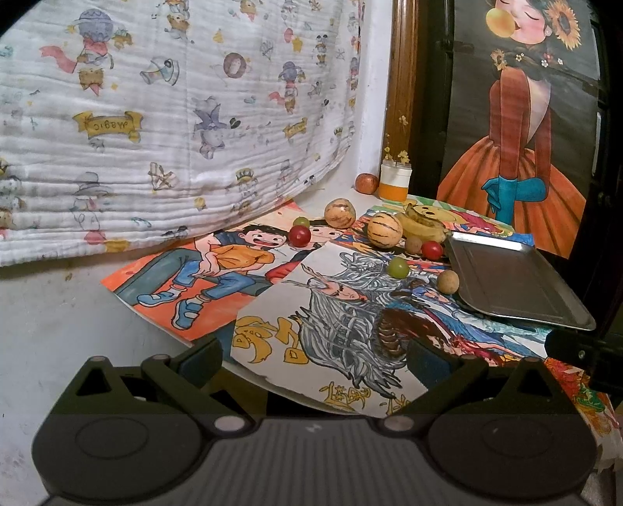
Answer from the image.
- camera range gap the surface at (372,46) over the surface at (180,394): 588 mm
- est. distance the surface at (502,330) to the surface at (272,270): 258 mm
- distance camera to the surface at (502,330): 247 mm
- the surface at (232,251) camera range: 347 mm
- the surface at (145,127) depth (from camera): 219 mm
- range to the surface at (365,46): 639 mm
